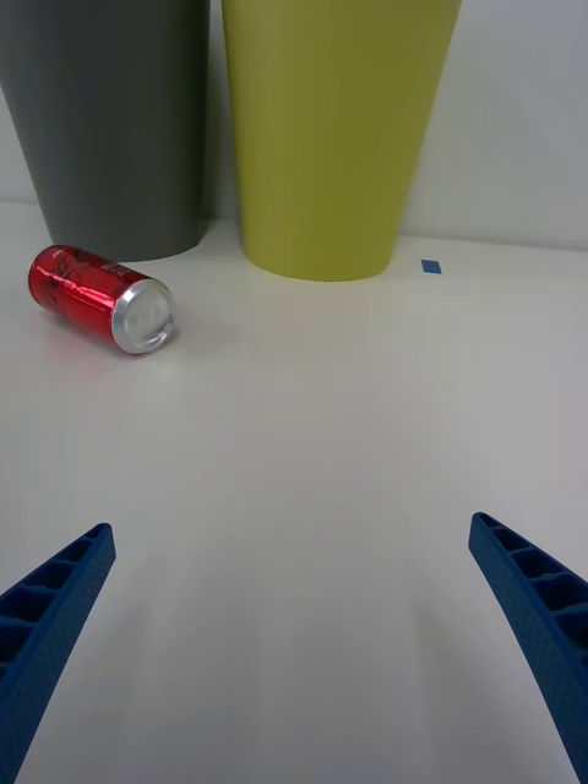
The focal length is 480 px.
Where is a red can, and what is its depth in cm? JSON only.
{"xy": [131, 311], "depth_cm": 30.7}
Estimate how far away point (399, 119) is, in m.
0.383
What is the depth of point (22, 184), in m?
0.587
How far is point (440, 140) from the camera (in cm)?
53.5
